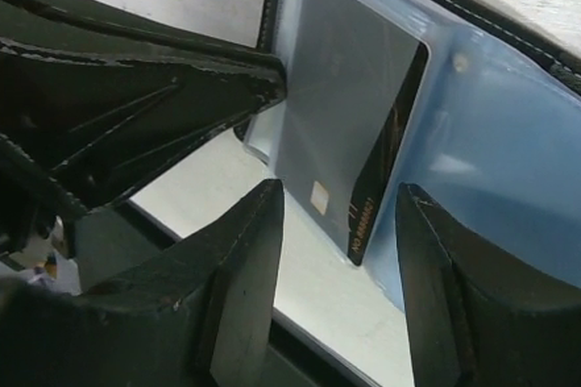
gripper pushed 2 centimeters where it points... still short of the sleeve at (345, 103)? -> Yes
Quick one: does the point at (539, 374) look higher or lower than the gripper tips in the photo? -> Lower
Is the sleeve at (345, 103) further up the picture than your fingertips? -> Yes
